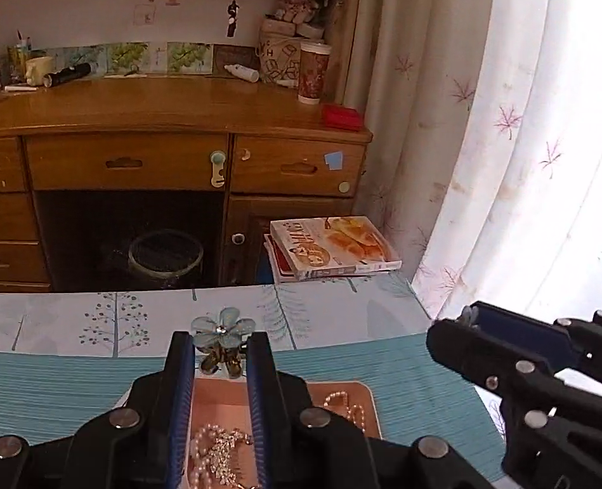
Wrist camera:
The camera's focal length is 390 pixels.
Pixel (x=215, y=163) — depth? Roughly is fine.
Roughly 87 cm.
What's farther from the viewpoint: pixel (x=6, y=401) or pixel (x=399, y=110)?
Pixel (x=399, y=110).
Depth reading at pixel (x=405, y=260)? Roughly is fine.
Roughly 94 cm.
